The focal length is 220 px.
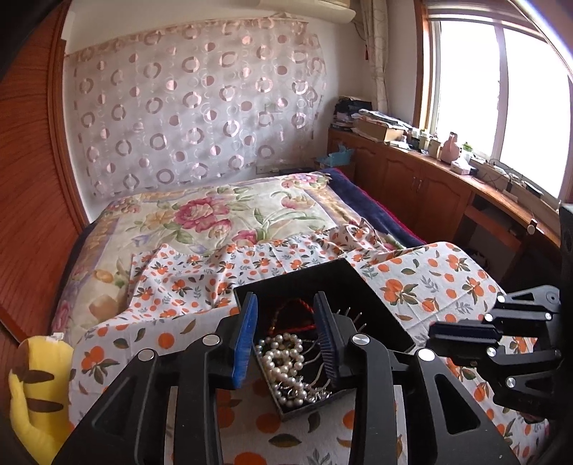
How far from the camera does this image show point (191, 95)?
135.6cm

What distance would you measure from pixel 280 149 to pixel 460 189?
154.3 cm

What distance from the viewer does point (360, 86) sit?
1766 millimetres

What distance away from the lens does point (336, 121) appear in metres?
1.93

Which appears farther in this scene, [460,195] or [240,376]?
[460,195]

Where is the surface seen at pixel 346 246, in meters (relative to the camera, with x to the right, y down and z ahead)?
(0.215, 0.010, 0.764)

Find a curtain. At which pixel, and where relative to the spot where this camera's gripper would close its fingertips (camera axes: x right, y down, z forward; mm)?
(193, 104), offset (-750, -1164, 1279)

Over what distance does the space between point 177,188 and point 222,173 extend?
0.43 metres

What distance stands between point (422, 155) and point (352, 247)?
1124 mm

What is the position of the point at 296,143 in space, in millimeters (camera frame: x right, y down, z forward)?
(96, -946, 1928)

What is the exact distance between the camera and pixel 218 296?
0.59 metres

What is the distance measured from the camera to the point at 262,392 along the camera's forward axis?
0.17m

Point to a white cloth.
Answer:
[447,271]

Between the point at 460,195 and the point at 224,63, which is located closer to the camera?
the point at 460,195

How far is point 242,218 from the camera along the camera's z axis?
93.0 centimetres

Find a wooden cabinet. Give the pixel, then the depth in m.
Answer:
[411, 178], 1.296 m

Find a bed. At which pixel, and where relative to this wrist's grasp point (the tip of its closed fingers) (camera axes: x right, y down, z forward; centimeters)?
(201, 214), offset (-39.0, -16.8, 82.3)

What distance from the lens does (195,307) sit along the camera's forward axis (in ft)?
1.84

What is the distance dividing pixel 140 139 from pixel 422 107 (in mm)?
2387

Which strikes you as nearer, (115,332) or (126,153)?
(115,332)

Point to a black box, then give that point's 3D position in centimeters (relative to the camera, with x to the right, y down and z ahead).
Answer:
[358, 282], at (7.6, 4.1, 22.1)

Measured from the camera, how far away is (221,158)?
5.861ft

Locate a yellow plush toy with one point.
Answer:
(36, 390)
